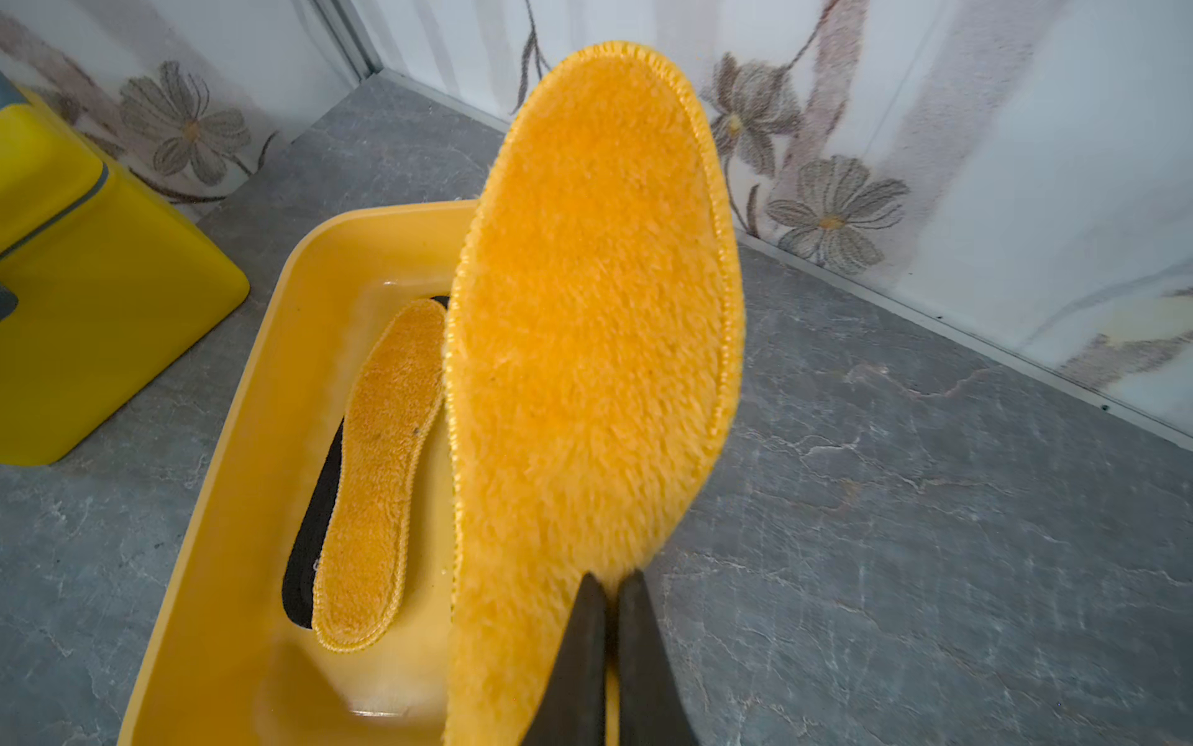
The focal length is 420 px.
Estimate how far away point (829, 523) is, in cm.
28.3
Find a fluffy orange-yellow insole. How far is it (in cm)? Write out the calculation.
Position in the image: (598, 317)
Edges: (447, 394), (737, 394)
Span in the image = 737 − 447 = 290 px
Physical span ≈ 6.9 cm
Distance = focal length × physical span ÷ span in the image = 420 × 6.9 ÷ 290 = 10.0 cm
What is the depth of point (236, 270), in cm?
38.4
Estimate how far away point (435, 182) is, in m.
0.445
